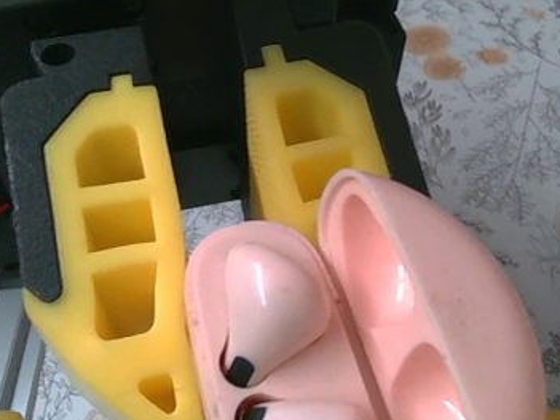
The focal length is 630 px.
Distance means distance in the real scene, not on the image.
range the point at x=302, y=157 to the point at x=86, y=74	4.0 cm
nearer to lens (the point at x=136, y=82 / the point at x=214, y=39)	The point at x=136, y=82
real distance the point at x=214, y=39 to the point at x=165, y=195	4.3 cm
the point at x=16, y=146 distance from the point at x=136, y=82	2.2 cm
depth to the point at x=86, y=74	10.5 cm
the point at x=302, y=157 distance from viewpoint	10.3 cm
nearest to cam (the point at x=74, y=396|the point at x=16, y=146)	The point at x=16, y=146
